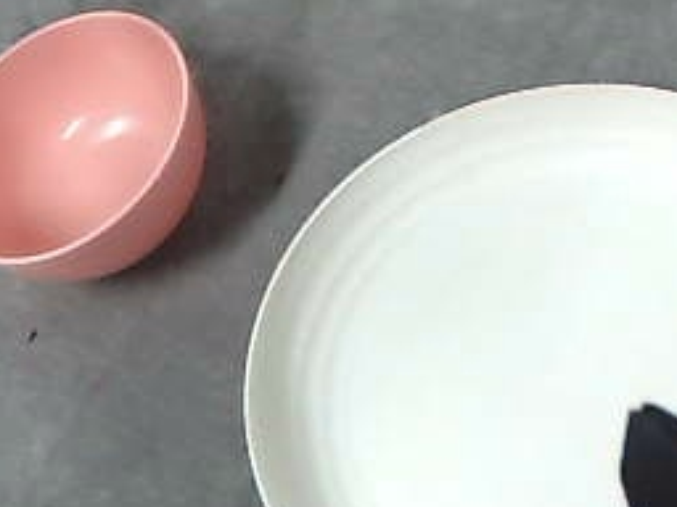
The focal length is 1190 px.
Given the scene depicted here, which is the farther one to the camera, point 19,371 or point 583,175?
point 19,371

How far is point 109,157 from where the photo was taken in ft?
1.672

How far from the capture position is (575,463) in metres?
0.387

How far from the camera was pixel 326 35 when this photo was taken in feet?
1.684

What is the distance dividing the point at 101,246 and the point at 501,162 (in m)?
0.149

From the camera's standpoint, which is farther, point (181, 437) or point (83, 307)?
point (83, 307)

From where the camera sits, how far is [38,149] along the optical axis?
0.512m

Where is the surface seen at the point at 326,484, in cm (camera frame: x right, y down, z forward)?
(-0.4, 7.7, 40.6)

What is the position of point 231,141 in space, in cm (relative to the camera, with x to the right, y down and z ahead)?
(-4.5, -4.8, 50.4)

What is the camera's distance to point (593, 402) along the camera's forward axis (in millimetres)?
394

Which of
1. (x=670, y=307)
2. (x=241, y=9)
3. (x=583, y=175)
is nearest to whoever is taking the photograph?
(x=670, y=307)

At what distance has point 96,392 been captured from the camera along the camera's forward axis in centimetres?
46.6

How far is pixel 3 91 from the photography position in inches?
19.75

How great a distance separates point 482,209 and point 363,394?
7.9cm

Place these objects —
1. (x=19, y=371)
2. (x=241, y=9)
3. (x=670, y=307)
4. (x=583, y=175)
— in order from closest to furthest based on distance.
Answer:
1. (x=670, y=307)
2. (x=583, y=175)
3. (x=19, y=371)
4. (x=241, y=9)

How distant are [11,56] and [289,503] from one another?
23.0 cm

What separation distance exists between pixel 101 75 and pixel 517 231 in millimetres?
193

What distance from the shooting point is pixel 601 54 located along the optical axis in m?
0.459

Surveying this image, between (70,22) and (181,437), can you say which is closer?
(181,437)

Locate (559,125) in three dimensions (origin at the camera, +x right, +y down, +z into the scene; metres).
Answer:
(0.077, -0.046, 0.432)

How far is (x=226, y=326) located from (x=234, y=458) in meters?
0.053

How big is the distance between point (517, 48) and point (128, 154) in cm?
16.7

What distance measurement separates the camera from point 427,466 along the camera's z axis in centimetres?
40.1
